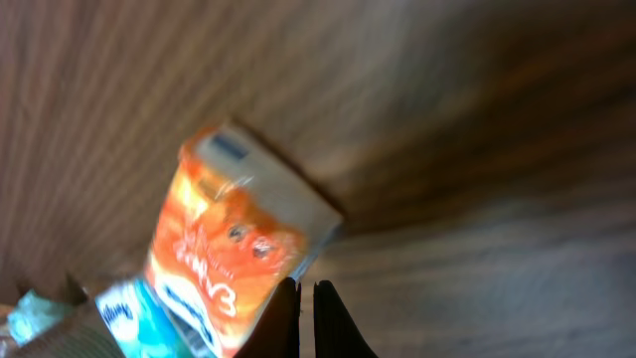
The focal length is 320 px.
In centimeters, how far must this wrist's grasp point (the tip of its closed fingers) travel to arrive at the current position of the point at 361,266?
2.4

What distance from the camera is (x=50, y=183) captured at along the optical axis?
0.194 m

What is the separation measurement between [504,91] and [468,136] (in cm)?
1.3

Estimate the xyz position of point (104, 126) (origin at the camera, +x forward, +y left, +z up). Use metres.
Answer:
(0.148, 0.097, 0.024)

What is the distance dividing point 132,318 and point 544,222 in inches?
6.42

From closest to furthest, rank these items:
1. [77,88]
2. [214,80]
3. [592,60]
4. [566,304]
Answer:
[592,60] < [566,304] < [214,80] < [77,88]

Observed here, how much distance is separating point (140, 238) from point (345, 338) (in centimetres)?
14.5

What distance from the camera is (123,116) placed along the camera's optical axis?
0.456 feet

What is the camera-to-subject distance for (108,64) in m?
0.131

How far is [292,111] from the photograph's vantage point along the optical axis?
101 mm

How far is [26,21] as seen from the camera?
0.474ft

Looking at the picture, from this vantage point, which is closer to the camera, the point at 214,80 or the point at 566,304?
the point at 566,304

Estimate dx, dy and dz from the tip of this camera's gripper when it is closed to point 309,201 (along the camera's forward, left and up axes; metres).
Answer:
(0.011, 0.002, 0.027)

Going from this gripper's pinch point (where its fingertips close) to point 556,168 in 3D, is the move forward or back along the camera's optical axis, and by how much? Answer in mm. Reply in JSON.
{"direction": "back", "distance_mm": 19}

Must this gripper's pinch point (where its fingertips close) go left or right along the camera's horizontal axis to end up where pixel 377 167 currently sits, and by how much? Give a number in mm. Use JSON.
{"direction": "right", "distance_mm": 19}

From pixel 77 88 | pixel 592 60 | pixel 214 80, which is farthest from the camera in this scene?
pixel 77 88

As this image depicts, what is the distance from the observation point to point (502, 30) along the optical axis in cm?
7.1

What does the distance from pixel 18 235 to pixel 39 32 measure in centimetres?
18.9

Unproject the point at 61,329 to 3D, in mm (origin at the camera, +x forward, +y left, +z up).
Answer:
(181, 144, -86)

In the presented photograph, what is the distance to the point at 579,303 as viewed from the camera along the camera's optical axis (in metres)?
0.085

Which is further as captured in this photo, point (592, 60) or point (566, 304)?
point (566, 304)

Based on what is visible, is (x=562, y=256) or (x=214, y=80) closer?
(x=562, y=256)

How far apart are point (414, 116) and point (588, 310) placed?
6.9cm

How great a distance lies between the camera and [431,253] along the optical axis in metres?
0.098

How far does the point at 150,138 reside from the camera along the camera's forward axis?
0.449 feet

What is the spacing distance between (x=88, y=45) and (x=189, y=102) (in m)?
0.056

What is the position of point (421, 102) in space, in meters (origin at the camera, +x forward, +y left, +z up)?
(0.084, -0.028, 0.019)
